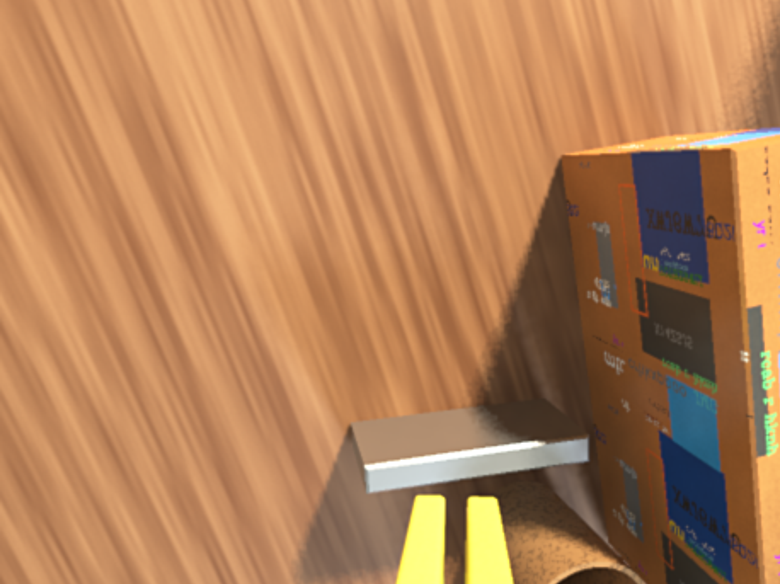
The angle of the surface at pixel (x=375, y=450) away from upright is 0 deg.
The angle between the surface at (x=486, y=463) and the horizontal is 0 deg.
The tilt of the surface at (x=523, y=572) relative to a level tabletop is 89 deg.
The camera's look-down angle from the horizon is 77 deg.
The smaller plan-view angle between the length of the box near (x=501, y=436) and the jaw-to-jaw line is 4 deg.
